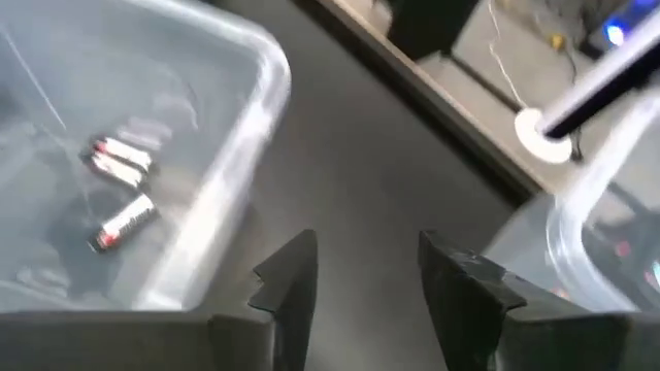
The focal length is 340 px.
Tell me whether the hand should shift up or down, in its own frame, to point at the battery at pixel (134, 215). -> Down
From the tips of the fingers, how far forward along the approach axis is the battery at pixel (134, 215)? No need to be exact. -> 14 cm
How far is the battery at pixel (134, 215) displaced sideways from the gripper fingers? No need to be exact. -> Left by 17 cm
